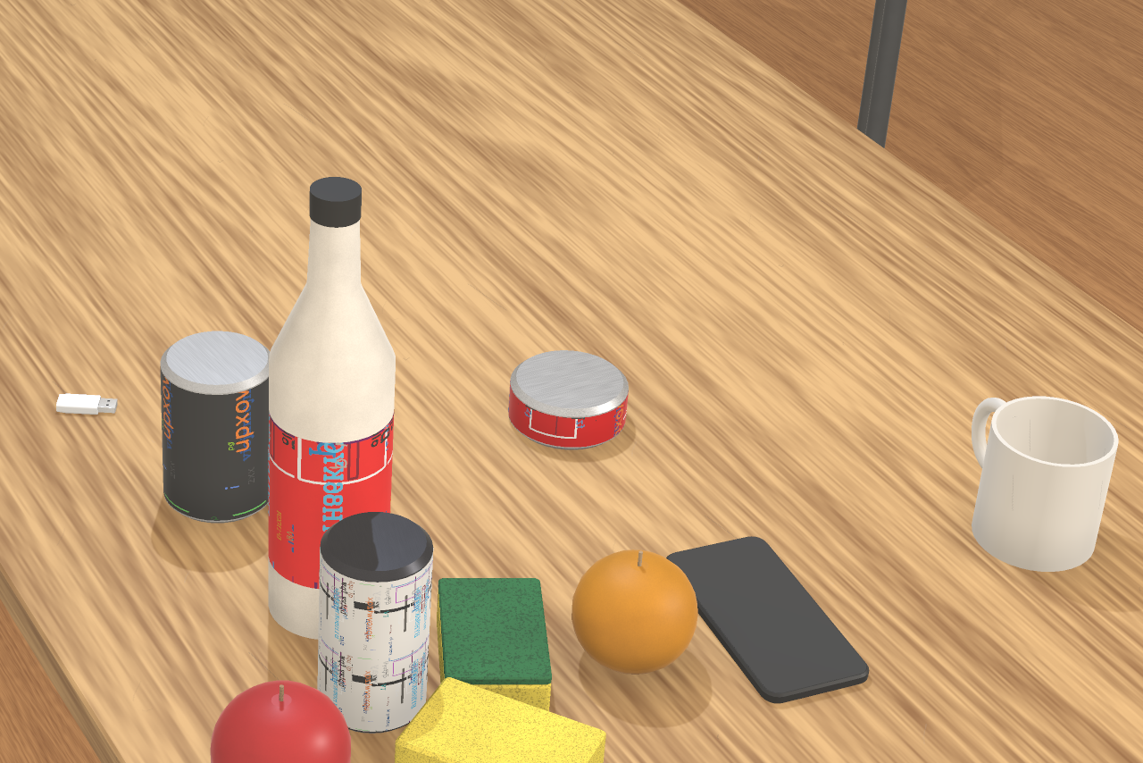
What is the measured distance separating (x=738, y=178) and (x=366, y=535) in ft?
2.52

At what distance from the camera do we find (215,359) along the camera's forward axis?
5.283ft

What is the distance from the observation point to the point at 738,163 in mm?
2135

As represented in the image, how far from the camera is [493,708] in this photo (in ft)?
4.73

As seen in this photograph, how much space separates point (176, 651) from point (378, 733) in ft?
0.48

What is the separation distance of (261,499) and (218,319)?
0.25m

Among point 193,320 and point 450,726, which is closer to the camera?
point 450,726

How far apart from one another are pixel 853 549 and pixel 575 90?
2.307ft

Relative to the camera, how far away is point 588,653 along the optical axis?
1.53 m

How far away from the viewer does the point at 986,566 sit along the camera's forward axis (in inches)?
65.45

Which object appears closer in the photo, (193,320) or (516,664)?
(516,664)

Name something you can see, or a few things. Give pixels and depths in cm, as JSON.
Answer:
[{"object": "can", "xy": [375, 619], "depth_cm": 142.6}, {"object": "phone", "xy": [769, 621], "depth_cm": 158.3}]

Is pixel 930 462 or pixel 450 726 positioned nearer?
pixel 450 726

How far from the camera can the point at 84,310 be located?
6.097ft

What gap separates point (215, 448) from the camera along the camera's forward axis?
1.61 m

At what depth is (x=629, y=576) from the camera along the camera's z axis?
150.8 centimetres

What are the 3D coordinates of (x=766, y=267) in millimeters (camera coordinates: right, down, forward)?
(157, -92, 1985)

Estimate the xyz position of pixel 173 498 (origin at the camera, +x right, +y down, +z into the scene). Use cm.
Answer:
(-26.5, 7.8, 164.2)
